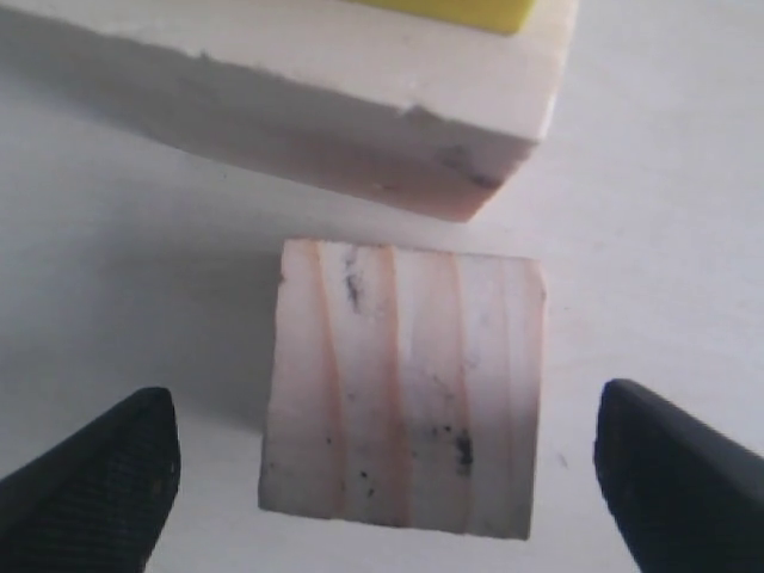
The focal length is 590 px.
How big is the gap between the gripper tips and the yellow cube at (503,17)? Report lengths in inches.
Answer:
roughly 3.2 inches
Before grasping the tiny pale wood cube at (404,406), what lateral and vertical alignment move is needed? Report lengths in inches.
Answer:
Correction is 0.1 inches to the right and 0.5 inches up.
